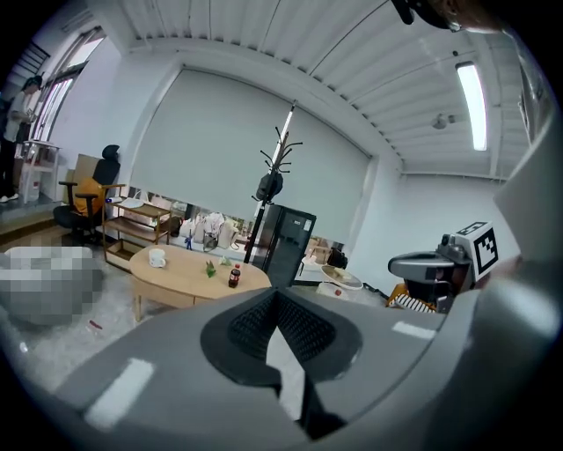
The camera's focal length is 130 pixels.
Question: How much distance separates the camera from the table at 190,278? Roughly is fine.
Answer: The distance from the camera to the table at 190,278 comes out to 0.7m.

